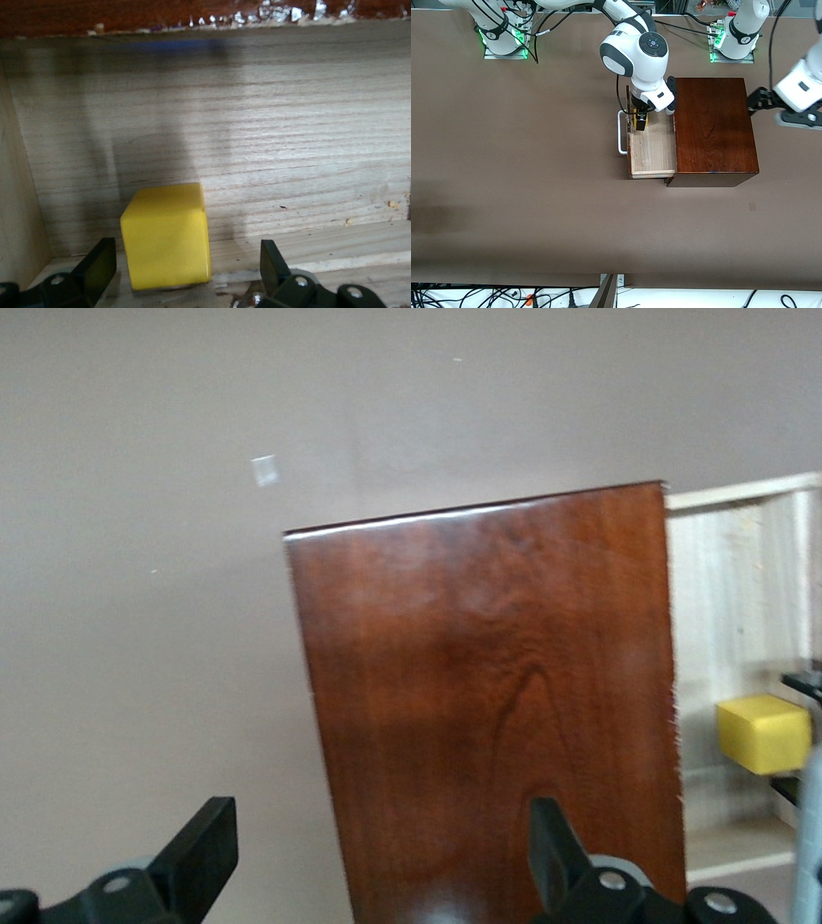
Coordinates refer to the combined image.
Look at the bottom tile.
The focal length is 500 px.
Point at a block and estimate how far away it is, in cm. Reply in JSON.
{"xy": [763, 733], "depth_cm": 40.1}
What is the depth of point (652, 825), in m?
0.37
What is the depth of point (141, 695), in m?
0.56
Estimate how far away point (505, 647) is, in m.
0.34
